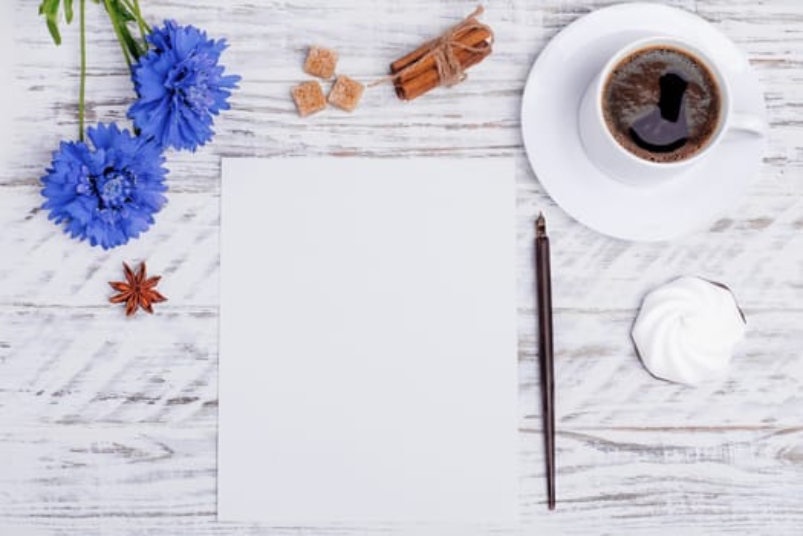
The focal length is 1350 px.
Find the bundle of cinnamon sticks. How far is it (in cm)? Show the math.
Position in the image: (442, 58)
Opposite edges: (395, 88), (490, 29)
Size in pixels = sqrt((490 - 395)^2 + (88 - 29)^2) = 112 px
Actual size ≈ 6.8 cm
Depth = focal length * actual size / size in pixels = 1350 * 6.8 / 112 = 82.0 cm
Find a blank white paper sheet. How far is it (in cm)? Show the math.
Position in the image: (367, 342)
Opposite edges: (361, 158), (370, 522)
Size in pixels = sqrt((370 - 361)^2 + (522 - 158)^2) = 364 px
Actual size ≈ 22.5 cm
Depth = focal length * actual size / size in pixels = 1350 * 22.5 / 364 = 83.4 cm
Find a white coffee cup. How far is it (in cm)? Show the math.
Position in the image: (632, 161)
Opposite edges: (581, 140), (760, 118)
Size in pixels = sqrt((760 - 581)^2 + (140 - 118)^2) = 180 px
Actual size ≈ 10.4 cm
Depth = focal length * actual size / size in pixels = 1350 * 10.4 / 180 = 78.0 cm
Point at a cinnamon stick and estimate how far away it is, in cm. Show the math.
Position in the image: (430, 60)
Opposite edges: (392, 72), (490, 32)
Size in pixels = sqrt((490 - 392)^2 + (72 - 32)^2) = 106 px
Actual size ≈ 6.4 cm
Depth = focal length * actual size / size in pixels = 1350 * 6.4 / 106 = 81.5 cm
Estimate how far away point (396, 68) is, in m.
0.830
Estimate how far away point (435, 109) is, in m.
0.836
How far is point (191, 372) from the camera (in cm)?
83.2
